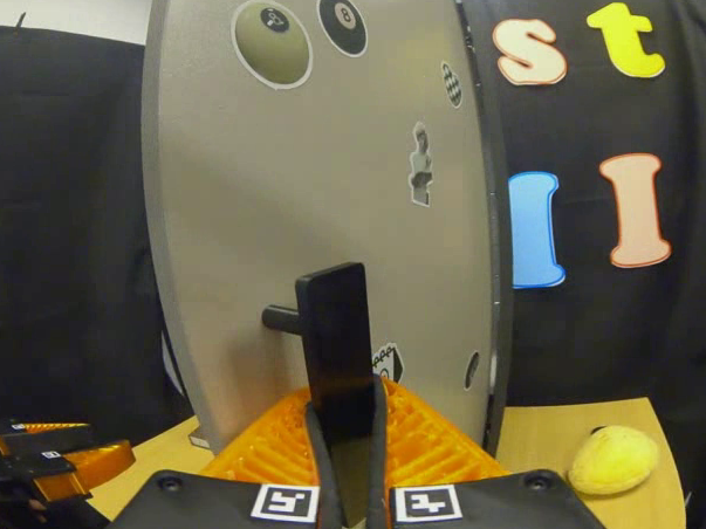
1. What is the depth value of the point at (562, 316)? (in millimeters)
797
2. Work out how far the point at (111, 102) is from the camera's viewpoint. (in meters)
0.765
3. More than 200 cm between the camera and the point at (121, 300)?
no
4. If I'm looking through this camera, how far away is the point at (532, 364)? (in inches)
32.7
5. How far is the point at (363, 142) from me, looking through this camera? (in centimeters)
20.3
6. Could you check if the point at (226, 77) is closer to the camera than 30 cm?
yes
